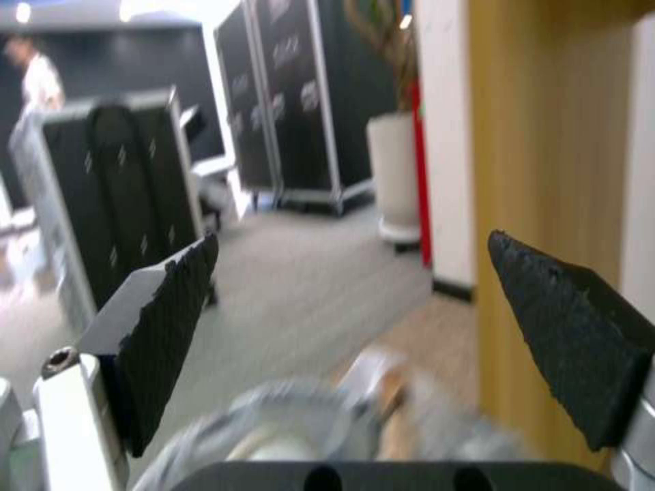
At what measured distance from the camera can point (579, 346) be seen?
0.277ft

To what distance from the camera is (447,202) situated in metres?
1.089

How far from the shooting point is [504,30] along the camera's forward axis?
250mm

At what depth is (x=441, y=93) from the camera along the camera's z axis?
1.011 metres

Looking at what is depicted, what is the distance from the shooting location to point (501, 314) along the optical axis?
31.3cm

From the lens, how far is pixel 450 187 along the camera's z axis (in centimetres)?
106.6

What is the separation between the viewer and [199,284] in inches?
4.16

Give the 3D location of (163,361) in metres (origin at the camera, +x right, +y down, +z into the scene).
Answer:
(-0.043, 0.022, 0.085)

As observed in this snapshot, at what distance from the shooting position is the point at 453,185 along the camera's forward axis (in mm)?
1058

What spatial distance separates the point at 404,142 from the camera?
4.763 feet
